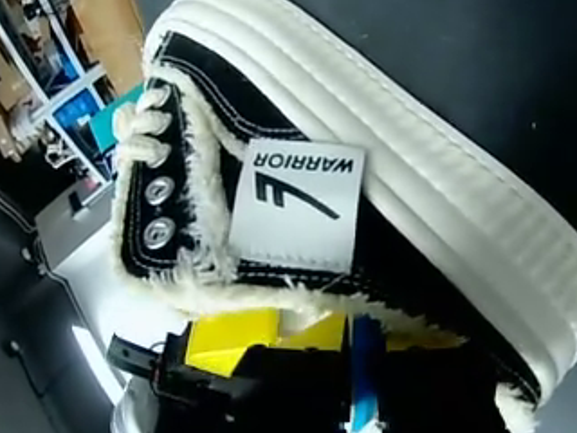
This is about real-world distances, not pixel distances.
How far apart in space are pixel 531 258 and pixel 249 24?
126 mm

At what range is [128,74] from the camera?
874 mm

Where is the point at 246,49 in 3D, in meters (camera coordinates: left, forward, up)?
(0.017, 0.128, 0.060)

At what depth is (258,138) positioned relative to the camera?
120 millimetres

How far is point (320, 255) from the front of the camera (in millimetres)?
103

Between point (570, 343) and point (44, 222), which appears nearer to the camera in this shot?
point (570, 343)

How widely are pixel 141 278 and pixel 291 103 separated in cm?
7.2

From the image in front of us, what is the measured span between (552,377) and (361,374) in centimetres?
5.6

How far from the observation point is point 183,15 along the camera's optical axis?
5.87 inches

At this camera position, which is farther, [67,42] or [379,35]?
[67,42]

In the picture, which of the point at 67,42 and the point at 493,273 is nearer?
the point at 493,273

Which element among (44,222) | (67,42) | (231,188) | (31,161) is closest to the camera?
(231,188)

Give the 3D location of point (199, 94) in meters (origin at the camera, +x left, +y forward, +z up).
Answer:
(0.035, 0.135, 0.044)

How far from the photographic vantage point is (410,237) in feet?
0.32

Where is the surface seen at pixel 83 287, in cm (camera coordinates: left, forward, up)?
(220.1, 359.2, -81.6)

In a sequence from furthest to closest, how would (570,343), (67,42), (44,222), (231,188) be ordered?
(44,222), (67,42), (231,188), (570,343)

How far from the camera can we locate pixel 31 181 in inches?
133.63

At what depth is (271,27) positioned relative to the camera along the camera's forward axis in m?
0.13

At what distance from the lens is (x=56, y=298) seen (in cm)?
347.9

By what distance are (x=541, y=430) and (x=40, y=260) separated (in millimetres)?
4464

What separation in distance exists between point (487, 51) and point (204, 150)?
9.3 centimetres

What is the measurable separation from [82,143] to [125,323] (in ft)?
5.76

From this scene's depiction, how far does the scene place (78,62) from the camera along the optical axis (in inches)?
99.84
